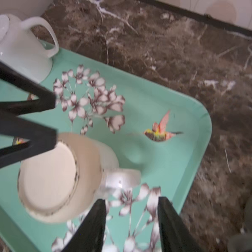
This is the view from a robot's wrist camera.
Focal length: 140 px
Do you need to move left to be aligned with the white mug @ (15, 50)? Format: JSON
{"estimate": true}
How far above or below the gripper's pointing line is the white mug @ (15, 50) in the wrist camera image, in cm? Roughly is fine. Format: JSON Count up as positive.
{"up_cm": 9}
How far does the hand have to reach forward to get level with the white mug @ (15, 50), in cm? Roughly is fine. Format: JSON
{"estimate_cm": 20}
